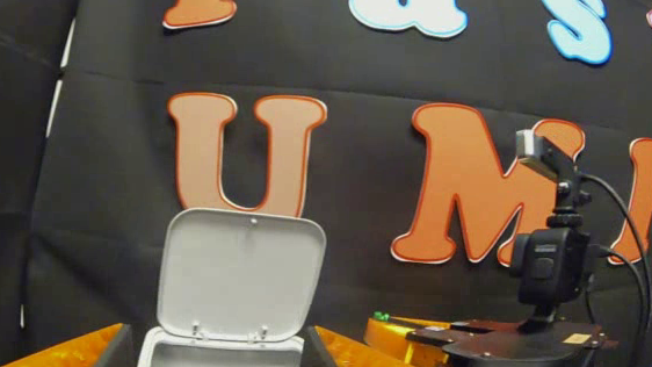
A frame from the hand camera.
Depth estimate for the spot at (214,179), please. In centimetres, please. Just the number.
75.3
Depth estimate for the spot at (33,185), please. In centimetres, please. Just the number.
67.5
Depth estimate for the spot at (41,251), please. In centimetres, please. Just the number.
67.7
Depth estimate for the spot at (406,163), please. In centimetres, please. Just the number.
72.2
Depth estimate for the spot at (201,47), please. In centimetres, please. Just the number.
76.2
Depth estimate for the spot at (75,93), please. In centimetres, please. Just the number.
72.6
